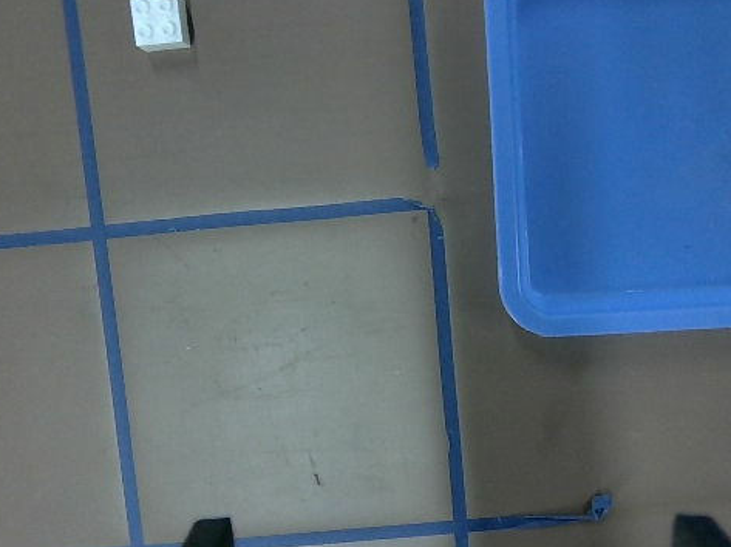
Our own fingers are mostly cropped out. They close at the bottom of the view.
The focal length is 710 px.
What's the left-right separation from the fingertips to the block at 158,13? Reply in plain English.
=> To be in line with the block at 158,13, the fingertips should slide 6.9 inches left.
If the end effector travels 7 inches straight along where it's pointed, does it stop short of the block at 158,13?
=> yes
